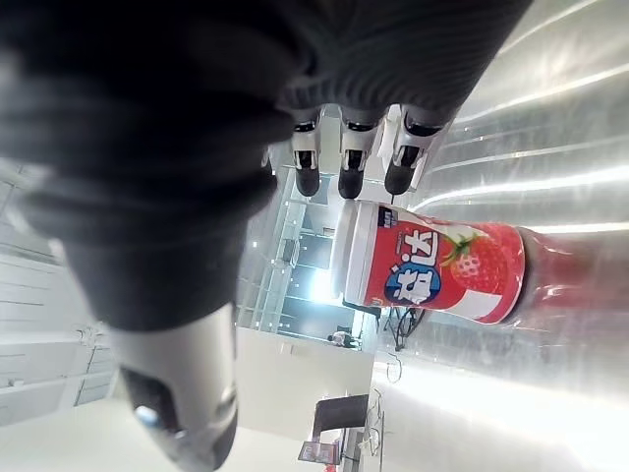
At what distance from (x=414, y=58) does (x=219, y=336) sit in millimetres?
78

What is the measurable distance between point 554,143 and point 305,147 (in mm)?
149

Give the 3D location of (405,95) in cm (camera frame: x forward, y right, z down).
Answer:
(8.3, 2.8, -4.3)

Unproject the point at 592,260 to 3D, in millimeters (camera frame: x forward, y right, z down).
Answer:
(133, 129, 6)

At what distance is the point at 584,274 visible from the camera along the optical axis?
0.443ft

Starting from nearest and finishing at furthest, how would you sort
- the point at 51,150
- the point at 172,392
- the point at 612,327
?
1. the point at 51,150
2. the point at 172,392
3. the point at 612,327

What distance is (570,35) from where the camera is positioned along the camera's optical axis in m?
0.175

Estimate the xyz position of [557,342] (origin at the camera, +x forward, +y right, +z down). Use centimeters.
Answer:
(14.2, 12.1, 4.6)

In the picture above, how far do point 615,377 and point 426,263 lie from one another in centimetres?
8.1

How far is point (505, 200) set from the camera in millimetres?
214

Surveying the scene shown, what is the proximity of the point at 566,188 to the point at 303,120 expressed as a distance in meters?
0.146

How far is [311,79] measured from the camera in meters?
0.068

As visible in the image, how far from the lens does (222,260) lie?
0.197 feet

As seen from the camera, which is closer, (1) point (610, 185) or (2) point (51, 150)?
(2) point (51, 150)

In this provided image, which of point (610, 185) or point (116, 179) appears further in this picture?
point (610, 185)

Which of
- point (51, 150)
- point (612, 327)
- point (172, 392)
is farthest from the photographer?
point (612, 327)

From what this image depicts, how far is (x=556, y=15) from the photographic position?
0.190 m

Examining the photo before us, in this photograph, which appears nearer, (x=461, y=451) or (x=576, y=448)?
(x=576, y=448)

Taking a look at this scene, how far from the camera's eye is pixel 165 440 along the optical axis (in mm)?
72

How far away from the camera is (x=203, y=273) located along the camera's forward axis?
0.059 m

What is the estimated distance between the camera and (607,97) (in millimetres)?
141
